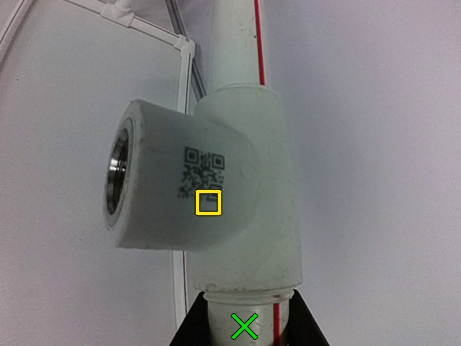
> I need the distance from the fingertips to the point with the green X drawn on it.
~0.026 metres
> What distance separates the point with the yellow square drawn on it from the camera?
~0.065 metres
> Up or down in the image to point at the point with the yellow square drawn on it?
Up
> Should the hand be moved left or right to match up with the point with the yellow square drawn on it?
Left
